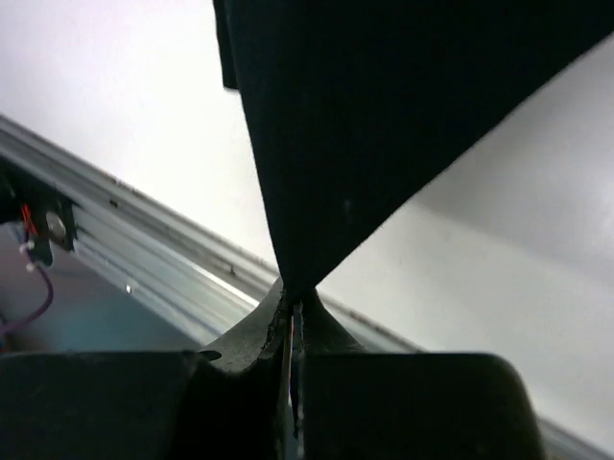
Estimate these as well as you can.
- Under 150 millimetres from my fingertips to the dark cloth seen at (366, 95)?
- Yes.
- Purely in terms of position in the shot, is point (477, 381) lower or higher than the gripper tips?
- Lower.
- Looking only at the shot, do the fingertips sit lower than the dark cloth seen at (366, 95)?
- Yes.
